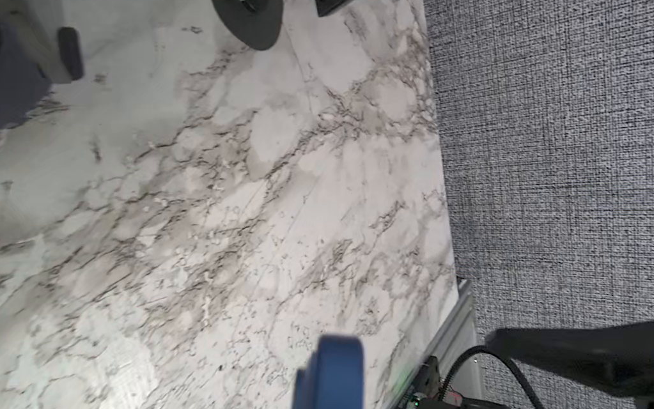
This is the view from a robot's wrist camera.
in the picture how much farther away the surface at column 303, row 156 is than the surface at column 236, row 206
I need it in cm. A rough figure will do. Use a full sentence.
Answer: Taking the surface at column 236, row 206 as the reference, the surface at column 303, row 156 is farther away by 7 centimetres.
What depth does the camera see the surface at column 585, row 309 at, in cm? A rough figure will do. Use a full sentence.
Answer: In camera coordinates, the surface at column 585, row 309 has a depth of 72 centimetres.
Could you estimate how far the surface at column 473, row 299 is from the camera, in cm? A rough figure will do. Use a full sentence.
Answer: In camera coordinates, the surface at column 473, row 299 has a depth of 81 centimetres.
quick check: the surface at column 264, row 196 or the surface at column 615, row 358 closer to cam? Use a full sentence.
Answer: Measured from the camera, the closer of the surface at column 264, row 196 and the surface at column 615, row 358 is the surface at column 615, row 358.
